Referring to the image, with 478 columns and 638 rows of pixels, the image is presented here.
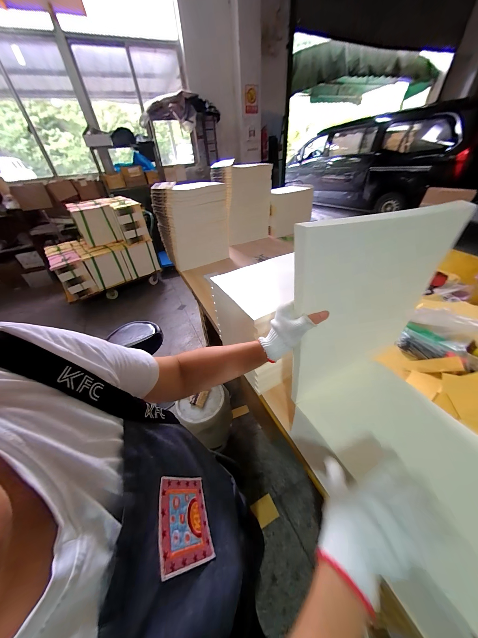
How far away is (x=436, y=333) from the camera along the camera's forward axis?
2.306 ft

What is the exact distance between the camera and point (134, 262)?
99.04 inches

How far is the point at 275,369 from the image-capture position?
605 mm

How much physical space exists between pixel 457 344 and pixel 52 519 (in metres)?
0.967

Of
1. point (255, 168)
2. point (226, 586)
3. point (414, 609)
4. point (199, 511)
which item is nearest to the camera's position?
point (226, 586)

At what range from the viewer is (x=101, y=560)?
0.163 metres

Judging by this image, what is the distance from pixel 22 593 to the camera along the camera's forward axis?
126 millimetres

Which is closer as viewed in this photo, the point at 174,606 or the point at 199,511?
the point at 174,606

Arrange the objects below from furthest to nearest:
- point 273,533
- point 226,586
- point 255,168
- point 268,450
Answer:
point 255,168
point 268,450
point 273,533
point 226,586

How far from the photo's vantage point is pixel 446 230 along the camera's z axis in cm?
32.0

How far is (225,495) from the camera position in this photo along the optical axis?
0.335m

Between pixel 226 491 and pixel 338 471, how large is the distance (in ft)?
0.606

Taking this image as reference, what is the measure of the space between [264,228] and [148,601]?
1875 millimetres

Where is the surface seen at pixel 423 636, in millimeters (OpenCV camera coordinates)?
(281, 484, 319)

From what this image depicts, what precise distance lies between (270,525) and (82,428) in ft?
4.065

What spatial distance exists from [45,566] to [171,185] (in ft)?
4.485

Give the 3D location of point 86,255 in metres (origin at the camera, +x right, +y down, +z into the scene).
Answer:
(-1.637, -0.678, 2.242)

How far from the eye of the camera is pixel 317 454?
1.514 ft

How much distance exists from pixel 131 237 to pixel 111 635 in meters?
2.798

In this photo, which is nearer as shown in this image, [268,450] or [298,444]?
[298,444]

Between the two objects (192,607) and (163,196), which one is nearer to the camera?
(192,607)

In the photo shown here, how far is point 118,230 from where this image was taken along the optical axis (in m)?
2.361

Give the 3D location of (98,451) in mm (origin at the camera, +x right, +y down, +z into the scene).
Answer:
(-136, 129, 203)
